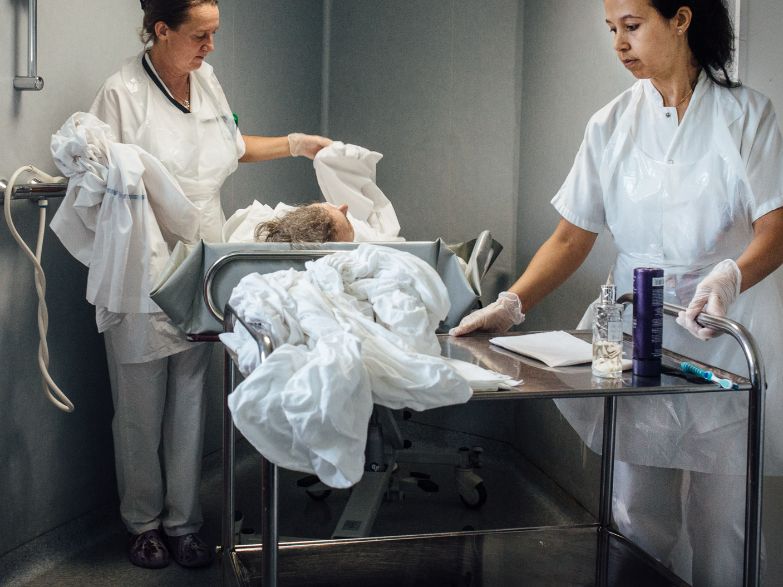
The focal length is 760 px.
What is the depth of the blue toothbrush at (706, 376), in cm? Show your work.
Edges: (680, 364), (740, 388)
Physical span across the view ≈ 11.2 cm
Span in the image = √((740 − 680)² + (388 − 364)²) = 65 px
Distance = focal length × physical span / span in the image = 760 × 11.2 / 65 = 131.0 cm
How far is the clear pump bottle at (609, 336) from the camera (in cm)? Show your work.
Edges: (609, 284), (607, 377)
Physical span across the view ≈ 16.9 cm
Span in the image = √((609 − 607)² + (377 − 284)²) = 93 px
Distance = focal length × physical span / span in the image = 760 × 16.9 / 93 = 138.1 cm
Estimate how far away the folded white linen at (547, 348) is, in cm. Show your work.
Edges: (493, 343), (590, 343)
Physical span across the view ≈ 19.8 cm
Span in the image = 590 − 493 = 97 px
Distance = focal length × physical span / span in the image = 760 × 19.8 / 97 = 155.1 cm
